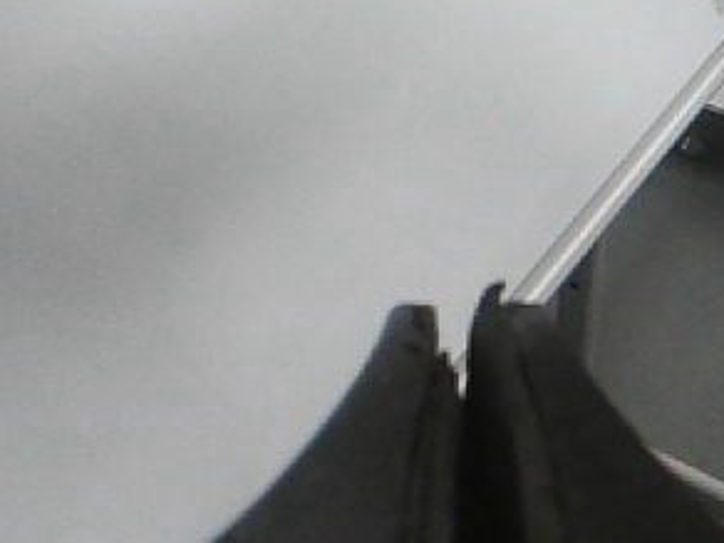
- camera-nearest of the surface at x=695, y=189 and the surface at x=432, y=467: The surface at x=432, y=467
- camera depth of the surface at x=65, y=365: 42 cm
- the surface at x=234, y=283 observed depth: 47 cm
